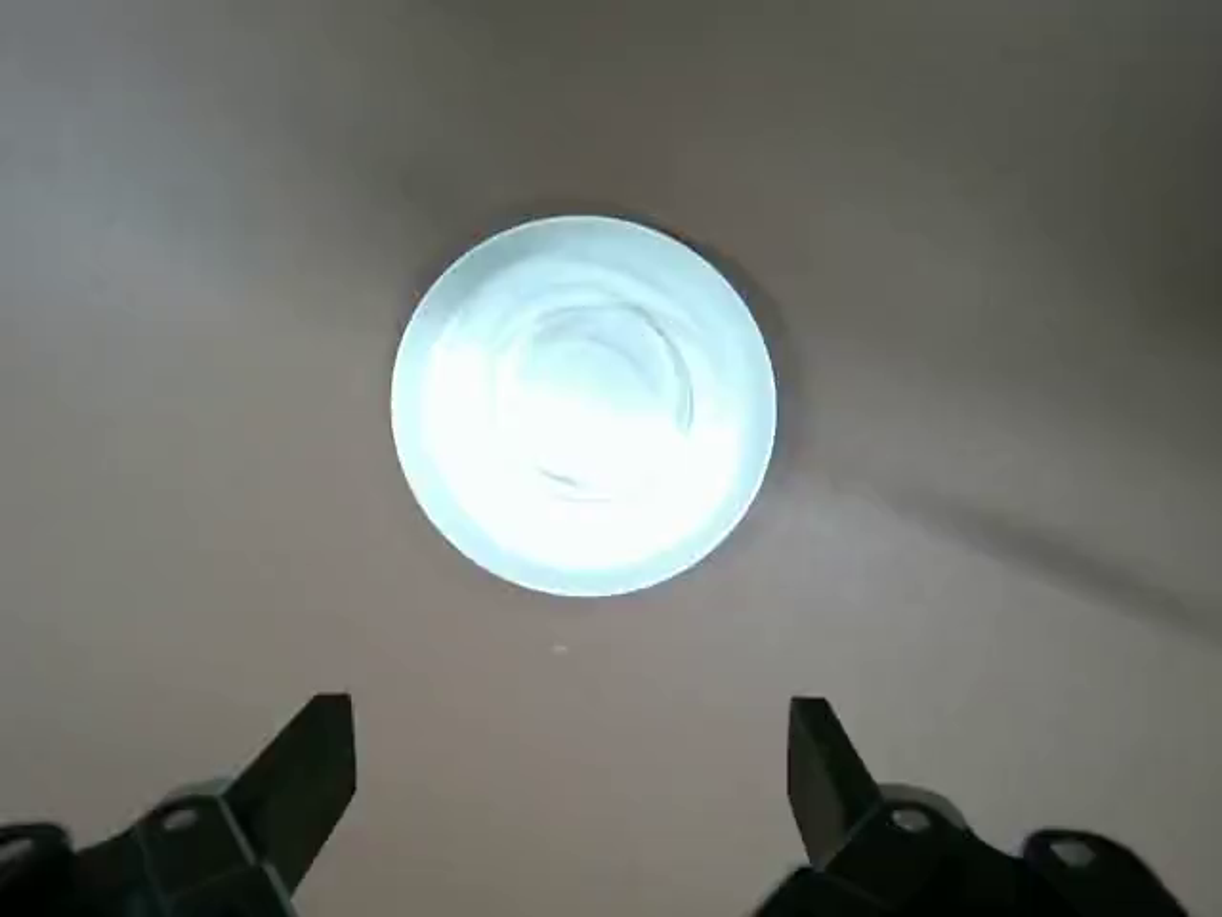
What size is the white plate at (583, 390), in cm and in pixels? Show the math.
Real size ≈ 18.7 cm
Edge pixels: (392, 405), (774, 405)
Size in the image = 774 - 392 = 382 px
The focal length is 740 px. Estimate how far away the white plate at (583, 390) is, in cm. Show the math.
Depth = focal length · real size / size in the image = 740 · 18.7 / 382 = 36.2 cm
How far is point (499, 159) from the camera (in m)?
0.345
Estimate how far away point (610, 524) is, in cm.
38.3
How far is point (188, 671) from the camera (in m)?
0.420
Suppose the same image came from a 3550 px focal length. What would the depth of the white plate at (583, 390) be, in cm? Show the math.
Depth = focal length · real size / size in the image = 3550 · 18.7 / 382 = 173.8 cm
